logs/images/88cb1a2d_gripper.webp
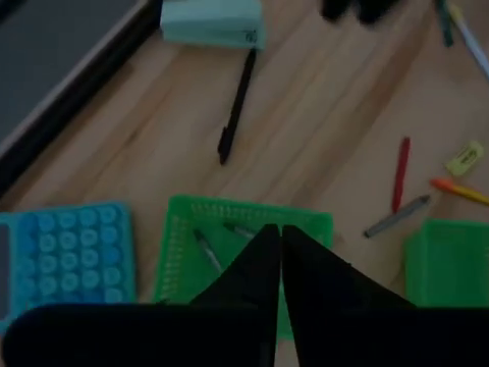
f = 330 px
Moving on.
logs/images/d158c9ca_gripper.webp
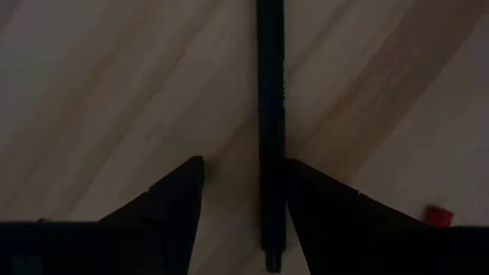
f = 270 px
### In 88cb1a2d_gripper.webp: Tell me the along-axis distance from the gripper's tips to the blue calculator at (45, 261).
Looks like 16.9 cm.

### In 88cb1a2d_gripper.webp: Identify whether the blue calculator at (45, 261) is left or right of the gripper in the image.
Left.

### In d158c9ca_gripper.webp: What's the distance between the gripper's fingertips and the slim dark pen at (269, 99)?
About 3.1 cm straight-line.

